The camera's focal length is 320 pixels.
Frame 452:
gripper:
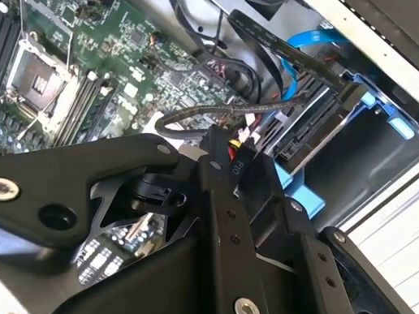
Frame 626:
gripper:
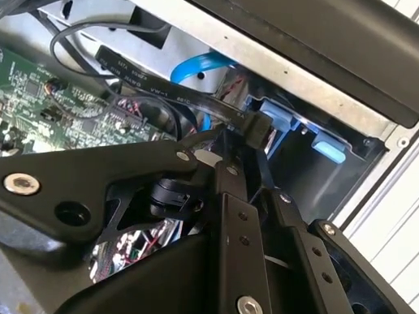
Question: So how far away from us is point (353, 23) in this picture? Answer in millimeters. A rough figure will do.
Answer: 126

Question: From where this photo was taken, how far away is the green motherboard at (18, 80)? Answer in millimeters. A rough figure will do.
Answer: 310

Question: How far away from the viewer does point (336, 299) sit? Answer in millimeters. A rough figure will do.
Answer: 76

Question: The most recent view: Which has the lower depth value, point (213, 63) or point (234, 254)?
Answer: point (234, 254)

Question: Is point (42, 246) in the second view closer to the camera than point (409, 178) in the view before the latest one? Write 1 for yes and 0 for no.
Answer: 1

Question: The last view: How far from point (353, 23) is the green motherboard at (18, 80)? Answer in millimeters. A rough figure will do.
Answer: 299

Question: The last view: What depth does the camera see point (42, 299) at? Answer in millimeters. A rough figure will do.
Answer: 61

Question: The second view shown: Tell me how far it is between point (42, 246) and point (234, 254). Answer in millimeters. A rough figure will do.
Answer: 42

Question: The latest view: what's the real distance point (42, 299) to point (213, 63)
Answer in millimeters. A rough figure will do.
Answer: 112

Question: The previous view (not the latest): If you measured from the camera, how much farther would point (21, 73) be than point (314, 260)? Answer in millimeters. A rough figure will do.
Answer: 320

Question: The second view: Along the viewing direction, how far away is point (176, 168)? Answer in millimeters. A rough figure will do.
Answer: 105

